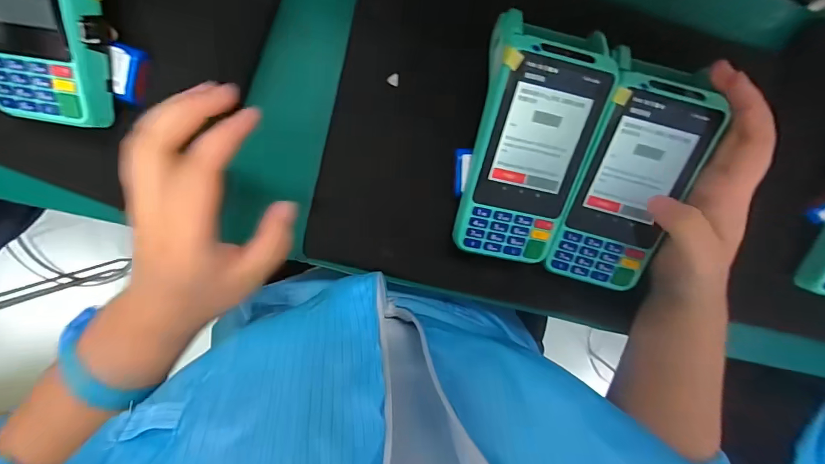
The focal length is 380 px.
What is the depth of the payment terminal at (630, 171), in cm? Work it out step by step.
Opposite edges: (675, 69), (603, 287)
True size: about 16.6 cm
Size in the image = sqrt((675 - 603)^2 + (287 - 69)^2) = 230 px
Distance from the camera = focal length * true size / size in the image = 380 * 16.6 / 230 = 27.4 cm
